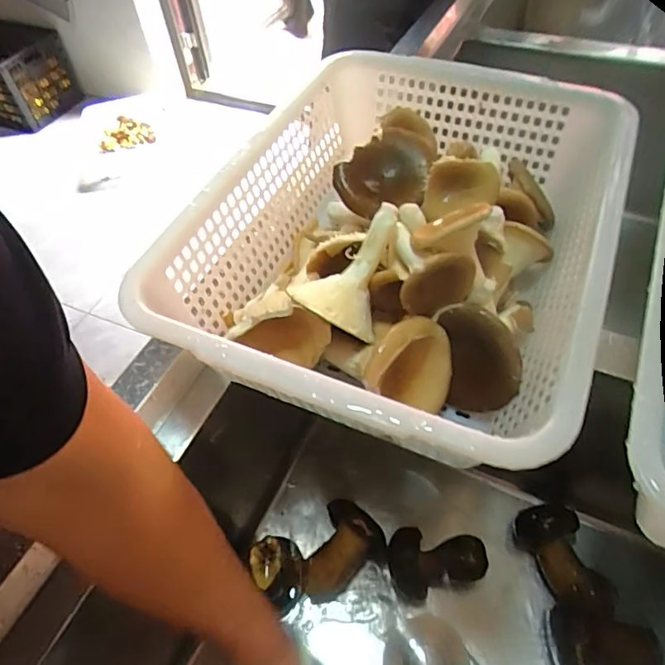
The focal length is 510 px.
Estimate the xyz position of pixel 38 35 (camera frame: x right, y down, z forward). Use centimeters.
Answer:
(-122.6, -123.7, 214.5)

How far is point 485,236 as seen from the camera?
0.405 meters

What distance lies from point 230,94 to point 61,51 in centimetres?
71.9

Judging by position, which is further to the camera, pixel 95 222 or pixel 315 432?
pixel 95 222

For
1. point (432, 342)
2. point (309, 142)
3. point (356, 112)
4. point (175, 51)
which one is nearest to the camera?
point (432, 342)

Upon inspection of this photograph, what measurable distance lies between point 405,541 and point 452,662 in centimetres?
12.1

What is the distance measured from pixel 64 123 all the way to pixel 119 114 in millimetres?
268

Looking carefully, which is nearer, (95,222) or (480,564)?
(480,564)

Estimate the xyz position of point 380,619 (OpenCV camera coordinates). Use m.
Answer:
(0.051, 0.305, 0.547)

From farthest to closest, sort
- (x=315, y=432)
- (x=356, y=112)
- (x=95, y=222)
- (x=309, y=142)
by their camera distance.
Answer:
(x=95, y=222)
(x=315, y=432)
(x=356, y=112)
(x=309, y=142)

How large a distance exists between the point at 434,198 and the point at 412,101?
0.539 feet

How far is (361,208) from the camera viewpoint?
17.41 inches

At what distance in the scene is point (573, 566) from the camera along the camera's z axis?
528 mm

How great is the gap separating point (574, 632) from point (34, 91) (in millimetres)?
2642

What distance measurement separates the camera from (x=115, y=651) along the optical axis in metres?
0.537

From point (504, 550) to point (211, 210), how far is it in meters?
0.489

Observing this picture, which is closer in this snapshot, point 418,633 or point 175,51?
point 418,633

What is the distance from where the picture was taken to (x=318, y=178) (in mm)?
550

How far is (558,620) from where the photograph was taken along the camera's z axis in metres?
0.503

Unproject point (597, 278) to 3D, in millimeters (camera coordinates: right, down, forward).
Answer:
(170, -35, 329)

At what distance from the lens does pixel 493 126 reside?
0.513 m

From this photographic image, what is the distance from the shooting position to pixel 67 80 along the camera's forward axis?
222.8cm

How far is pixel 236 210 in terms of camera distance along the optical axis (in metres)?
0.439
